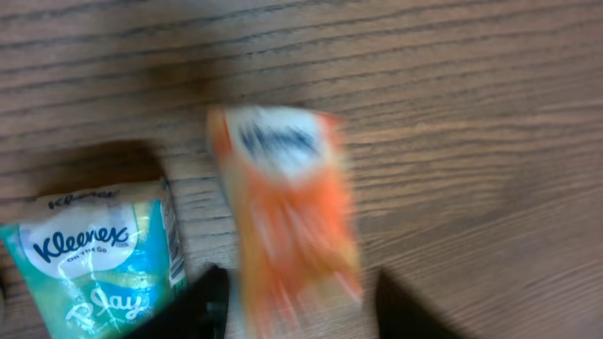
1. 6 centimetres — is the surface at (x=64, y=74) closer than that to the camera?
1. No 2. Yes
1. No
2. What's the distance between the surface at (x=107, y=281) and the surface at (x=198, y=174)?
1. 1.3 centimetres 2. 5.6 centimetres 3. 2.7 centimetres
2. 5.6 centimetres
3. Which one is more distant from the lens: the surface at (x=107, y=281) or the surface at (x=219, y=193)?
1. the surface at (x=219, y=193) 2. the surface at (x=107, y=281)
1. the surface at (x=219, y=193)
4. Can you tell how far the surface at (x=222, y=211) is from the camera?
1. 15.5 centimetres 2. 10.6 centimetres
1. 15.5 centimetres
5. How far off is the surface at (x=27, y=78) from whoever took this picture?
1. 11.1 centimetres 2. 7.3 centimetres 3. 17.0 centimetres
1. 11.1 centimetres
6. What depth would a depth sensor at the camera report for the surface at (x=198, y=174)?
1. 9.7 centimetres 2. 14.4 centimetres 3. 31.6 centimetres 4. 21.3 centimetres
2. 14.4 centimetres
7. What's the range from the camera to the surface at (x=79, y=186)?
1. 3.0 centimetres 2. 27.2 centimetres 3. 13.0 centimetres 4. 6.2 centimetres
3. 13.0 centimetres
